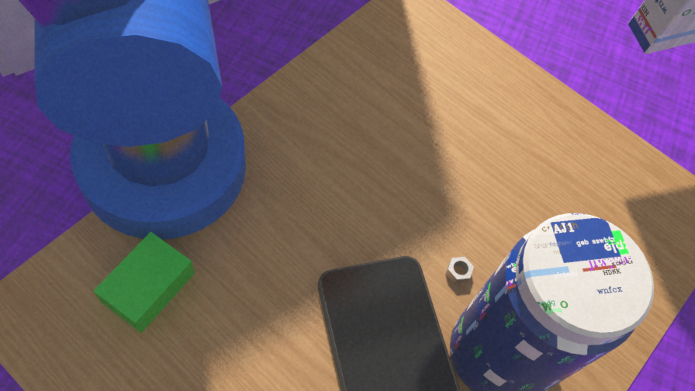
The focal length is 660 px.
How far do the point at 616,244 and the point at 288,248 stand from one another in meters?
0.220

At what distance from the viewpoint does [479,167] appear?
1.656 ft

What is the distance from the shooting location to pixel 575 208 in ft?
1.627

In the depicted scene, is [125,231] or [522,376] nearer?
[522,376]

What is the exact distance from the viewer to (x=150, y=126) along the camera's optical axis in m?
0.350

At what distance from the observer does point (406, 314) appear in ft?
1.421

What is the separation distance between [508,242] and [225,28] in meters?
0.287

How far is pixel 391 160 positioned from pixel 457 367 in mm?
162

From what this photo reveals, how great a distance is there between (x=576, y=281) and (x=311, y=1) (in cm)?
36.4

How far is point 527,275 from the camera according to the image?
1.009 feet

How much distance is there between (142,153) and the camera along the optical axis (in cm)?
39.5

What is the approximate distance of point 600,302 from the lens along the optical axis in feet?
0.995

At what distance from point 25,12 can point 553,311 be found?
0.403 meters

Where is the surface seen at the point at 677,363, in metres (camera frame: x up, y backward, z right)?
(-0.114, -0.446, 0.223)

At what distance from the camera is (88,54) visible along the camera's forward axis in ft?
0.966

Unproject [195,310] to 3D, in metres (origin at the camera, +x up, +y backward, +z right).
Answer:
(-0.075, -0.428, -0.099)

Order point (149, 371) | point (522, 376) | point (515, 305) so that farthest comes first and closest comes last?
point (149, 371), point (522, 376), point (515, 305)

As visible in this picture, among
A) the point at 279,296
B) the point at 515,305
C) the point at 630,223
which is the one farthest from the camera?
the point at 630,223

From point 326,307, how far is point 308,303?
15 mm

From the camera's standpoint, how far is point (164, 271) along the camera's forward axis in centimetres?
41.7

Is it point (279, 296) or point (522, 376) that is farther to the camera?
point (279, 296)

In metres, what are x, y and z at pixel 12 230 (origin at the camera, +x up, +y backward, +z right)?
(-0.024, -0.443, -0.225)

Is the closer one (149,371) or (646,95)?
(149,371)
